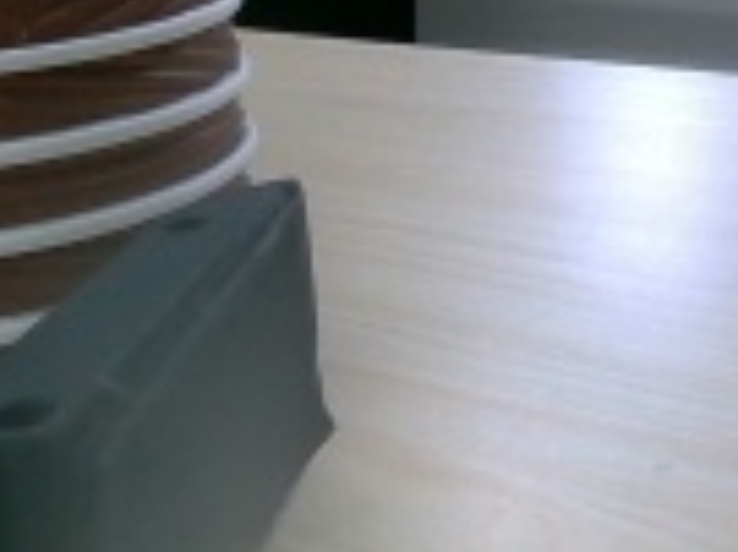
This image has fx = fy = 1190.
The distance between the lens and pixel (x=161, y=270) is 9.4 cm.
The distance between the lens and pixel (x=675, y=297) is 31.5 cm.
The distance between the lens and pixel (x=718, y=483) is 23.4 cm.
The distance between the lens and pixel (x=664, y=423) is 25.7 cm.
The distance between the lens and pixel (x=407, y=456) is 25.9 cm.
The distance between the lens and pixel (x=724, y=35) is 162.9 cm.
